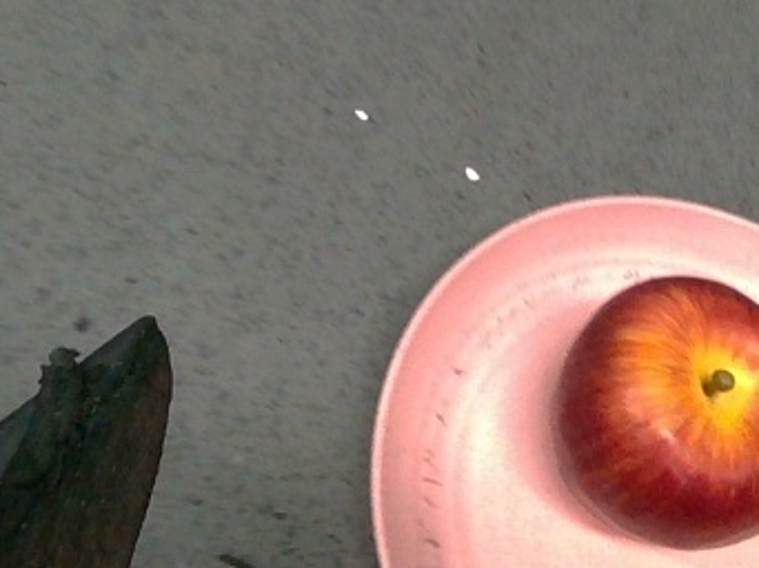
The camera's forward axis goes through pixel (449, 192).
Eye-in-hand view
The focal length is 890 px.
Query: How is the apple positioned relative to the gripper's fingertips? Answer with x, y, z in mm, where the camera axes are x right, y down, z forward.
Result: [57, 40, 144]
